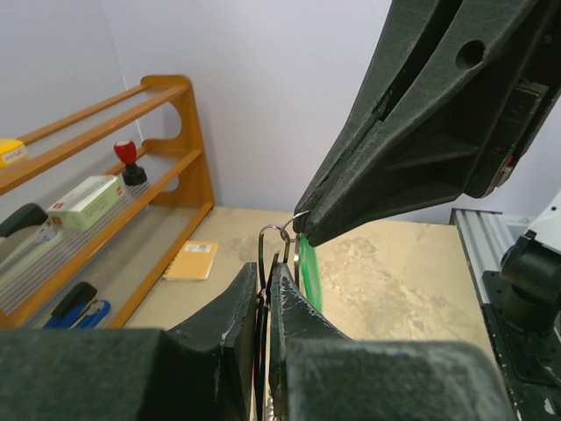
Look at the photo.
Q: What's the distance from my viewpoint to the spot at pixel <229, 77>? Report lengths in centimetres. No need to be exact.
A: It's 71 cm away.
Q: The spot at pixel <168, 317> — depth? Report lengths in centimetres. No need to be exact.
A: Its depth is about 55 cm.
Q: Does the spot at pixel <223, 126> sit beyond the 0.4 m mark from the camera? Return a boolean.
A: True
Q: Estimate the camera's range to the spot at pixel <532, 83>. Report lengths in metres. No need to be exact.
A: The spot at pixel <532, 83> sits about 0.13 m away.
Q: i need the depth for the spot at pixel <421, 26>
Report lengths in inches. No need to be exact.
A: It's 5 in away.
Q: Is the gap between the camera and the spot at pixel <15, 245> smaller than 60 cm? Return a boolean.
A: True
